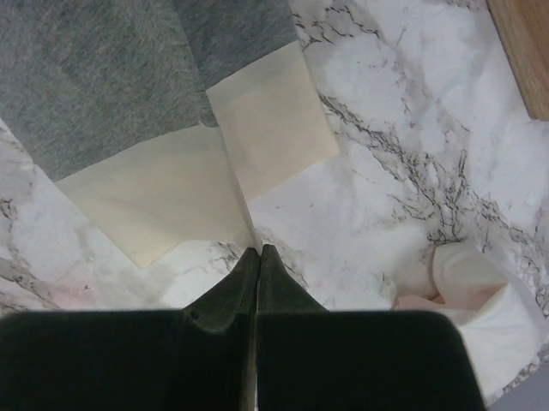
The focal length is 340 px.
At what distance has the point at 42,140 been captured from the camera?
18.2cm

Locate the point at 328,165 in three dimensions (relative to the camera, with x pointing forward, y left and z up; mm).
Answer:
(227, -35, 28)

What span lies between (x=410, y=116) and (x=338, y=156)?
0.055 m

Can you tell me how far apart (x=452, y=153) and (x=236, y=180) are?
0.157 m

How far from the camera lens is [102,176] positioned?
19.6cm

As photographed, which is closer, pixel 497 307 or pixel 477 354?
pixel 497 307

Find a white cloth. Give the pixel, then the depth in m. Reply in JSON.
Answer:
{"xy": [480, 300], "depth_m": 0.221}

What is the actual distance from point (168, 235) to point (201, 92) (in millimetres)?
93

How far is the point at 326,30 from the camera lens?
0.635 feet

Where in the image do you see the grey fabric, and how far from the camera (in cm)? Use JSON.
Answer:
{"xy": [95, 77], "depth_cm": 17.2}

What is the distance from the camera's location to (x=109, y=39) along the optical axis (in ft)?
0.554

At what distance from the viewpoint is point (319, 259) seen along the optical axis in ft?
0.836

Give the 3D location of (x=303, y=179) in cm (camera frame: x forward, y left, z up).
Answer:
(22.7, -1.8, 1.9)

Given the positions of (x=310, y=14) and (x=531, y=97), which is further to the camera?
(x=531, y=97)

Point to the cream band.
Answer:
[172,197]

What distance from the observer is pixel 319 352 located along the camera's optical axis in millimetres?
31

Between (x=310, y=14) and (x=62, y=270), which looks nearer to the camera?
(x=310, y=14)

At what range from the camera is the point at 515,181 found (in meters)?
0.264

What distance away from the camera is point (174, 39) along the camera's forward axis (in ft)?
0.588

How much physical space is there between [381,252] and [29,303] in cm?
25.2
